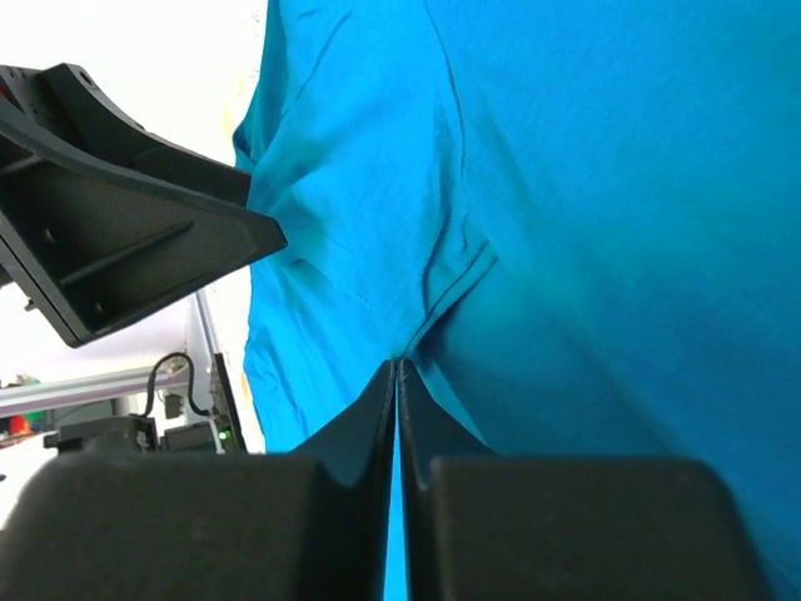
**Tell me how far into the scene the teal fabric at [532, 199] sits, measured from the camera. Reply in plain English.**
I'd estimate 11.5 cm.

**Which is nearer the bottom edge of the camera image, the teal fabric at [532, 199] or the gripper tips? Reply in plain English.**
The gripper tips are closer to the bottom edge than the teal fabric at [532, 199].

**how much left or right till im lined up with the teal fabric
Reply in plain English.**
3.2 cm to the right, approximately.

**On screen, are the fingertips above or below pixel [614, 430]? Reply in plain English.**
The fingertips appear above pixel [614, 430] in the shot.

